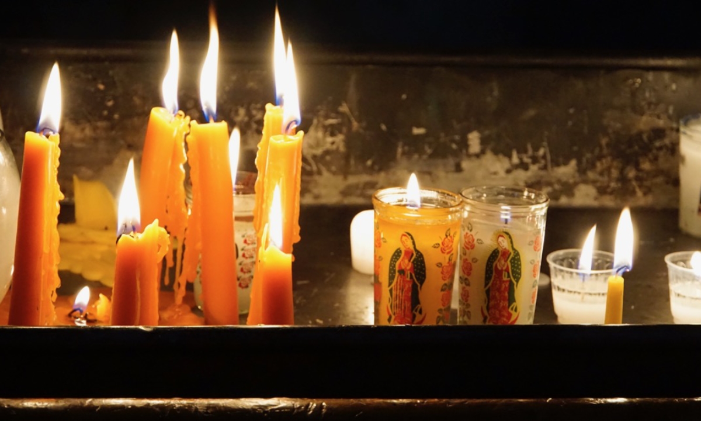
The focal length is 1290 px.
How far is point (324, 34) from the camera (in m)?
1.284
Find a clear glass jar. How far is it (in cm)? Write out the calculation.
Location: (501, 255)
Opposite edges: (493, 323), (508, 187)
Apparent size = √((508 - 493)² + (323 - 187)²) = 137 px
Actual size ≈ 9.7 cm
Distance = focal length × actual size / apparent size = 1290 × 9.7 / 137 = 91.3 cm
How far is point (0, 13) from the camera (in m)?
1.245
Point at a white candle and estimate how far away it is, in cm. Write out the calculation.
Location: (362, 241)
Opposite edges: (361, 273), (363, 210)
Apparent size = √((363 - 361)² + (273 - 210)²) = 63 px
Actual size ≈ 5.2 cm
Distance = focal length × actual size / apparent size = 1290 × 5.2 / 63 = 106.5 cm
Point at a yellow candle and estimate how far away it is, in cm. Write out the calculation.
Location: (38, 220)
Opposite edges: (29, 325), (55, 64)
Apparent size = √((55 - 29)² + (325 - 64)²) = 262 px
Actual size ≈ 16.4 cm
Distance = focal length × actual size / apparent size = 1290 × 16.4 / 262 = 80.7 cm
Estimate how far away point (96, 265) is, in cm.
106.7
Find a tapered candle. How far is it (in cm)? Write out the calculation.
Location: (214, 199)
Opposite edges: (211, 11), (217, 323)
Apparent size = √((217 - 211)² + (323 - 11)²) = 312 px
Actual size ≈ 20.8 cm
Distance = focal length × actual size / apparent size = 1290 × 20.8 / 312 = 86.0 cm
